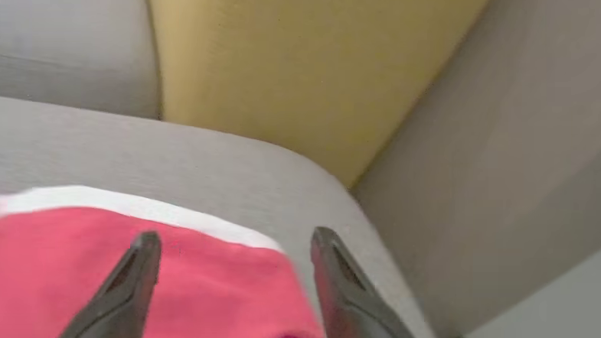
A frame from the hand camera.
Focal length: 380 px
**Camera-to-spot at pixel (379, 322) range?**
3.1 inches.

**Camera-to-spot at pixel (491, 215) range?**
17.8 inches.

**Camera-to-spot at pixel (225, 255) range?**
8.8 inches.

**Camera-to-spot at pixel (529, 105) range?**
17.1 inches.

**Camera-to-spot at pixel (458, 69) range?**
20.1 inches.

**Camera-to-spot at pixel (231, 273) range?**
8.5 inches.

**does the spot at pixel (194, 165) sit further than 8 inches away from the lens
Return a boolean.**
True

